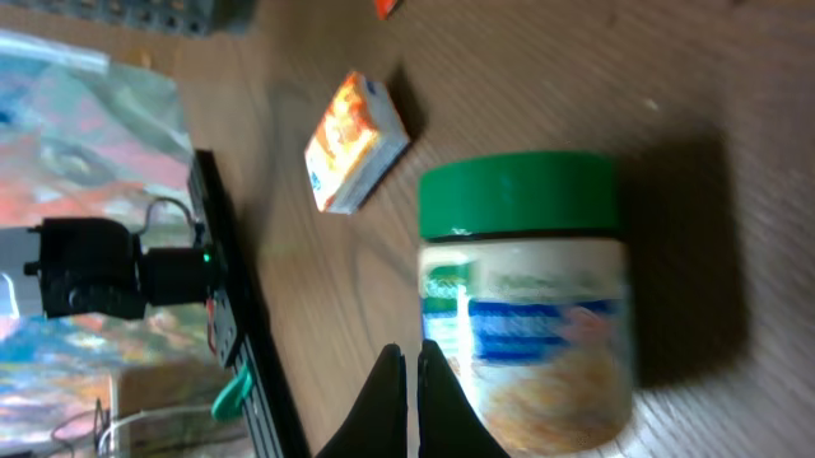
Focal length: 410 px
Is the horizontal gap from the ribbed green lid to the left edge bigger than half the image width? yes
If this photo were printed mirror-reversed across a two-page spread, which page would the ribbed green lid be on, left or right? left
